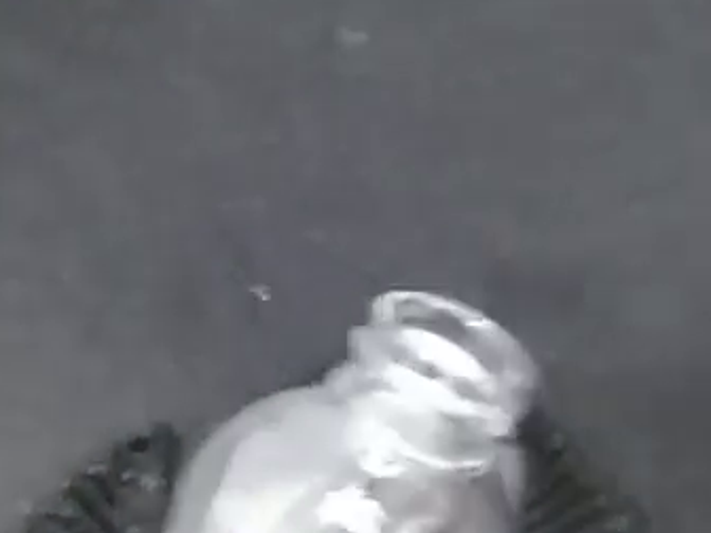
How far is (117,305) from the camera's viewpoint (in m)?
0.15

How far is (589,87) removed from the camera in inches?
4.92

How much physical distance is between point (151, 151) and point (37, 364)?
0.04 meters

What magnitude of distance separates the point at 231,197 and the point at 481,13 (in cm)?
4.2

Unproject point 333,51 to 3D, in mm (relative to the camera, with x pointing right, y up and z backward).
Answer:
(-3, 28, -125)

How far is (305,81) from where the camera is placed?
12.7cm

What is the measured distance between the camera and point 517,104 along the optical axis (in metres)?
0.13

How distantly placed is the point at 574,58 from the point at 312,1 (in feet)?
0.11

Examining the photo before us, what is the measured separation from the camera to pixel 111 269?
5.63 inches

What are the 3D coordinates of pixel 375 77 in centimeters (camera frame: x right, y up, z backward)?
(0.3, 2.5, -12.7)

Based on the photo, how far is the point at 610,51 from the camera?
0.12 meters

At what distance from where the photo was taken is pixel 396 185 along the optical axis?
0.13 m

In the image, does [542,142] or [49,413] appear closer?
[542,142]

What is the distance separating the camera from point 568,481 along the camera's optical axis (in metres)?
0.11

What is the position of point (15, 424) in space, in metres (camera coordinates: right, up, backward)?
(-0.056, -0.026, -0.158)

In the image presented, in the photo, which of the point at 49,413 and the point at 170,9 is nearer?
the point at 170,9

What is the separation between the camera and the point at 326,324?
14.5 centimetres

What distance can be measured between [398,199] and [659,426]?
55mm

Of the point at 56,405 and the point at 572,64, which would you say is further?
the point at 56,405

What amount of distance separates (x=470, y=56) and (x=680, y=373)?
0.06m

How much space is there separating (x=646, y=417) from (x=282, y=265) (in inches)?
2.39
